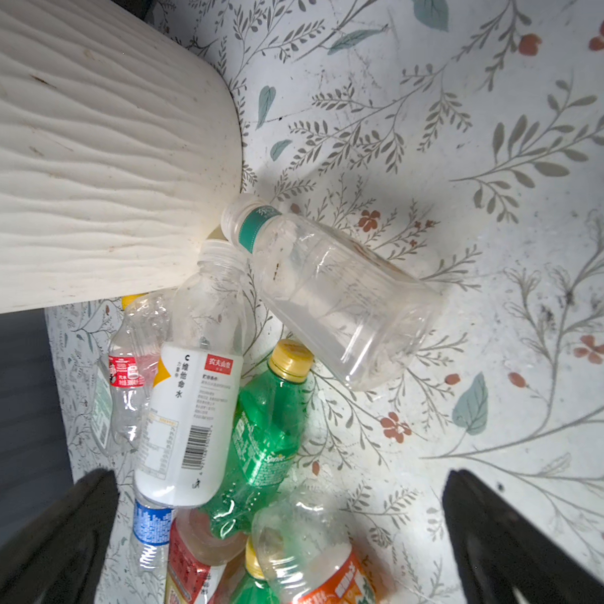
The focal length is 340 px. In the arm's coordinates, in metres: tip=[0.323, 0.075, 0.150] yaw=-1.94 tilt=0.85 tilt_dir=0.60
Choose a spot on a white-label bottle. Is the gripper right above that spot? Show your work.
White-label bottle: at (186, 418)
Spot straight below the gripper: (439, 381)
Offset right in the image: about -0.143 m
Offset up in the image: about -0.034 m
Image right, in the arm's axes = (cos(yaw), sin(yaw)) = (cos(-1.94), sin(-1.94)) = (-0.361, -0.933)
Image up, in the arm's axes = (-sin(yaw), cos(yaw)) = (0.933, -0.361)
Move = offset right * image right + offset up * image up = -0.143 * (-0.361, -0.933) + (-0.034) * (0.933, -0.361) = (0.020, 0.146) m
New position = tip + move = (0.323, 0.075) + (0.020, 0.146) = (0.343, 0.221) m
Length of the move = sqrt(0.020^2 + 0.146^2) = 0.147 m
Lined up (within 0.02 m)? 0.147 >= 0.02, so no
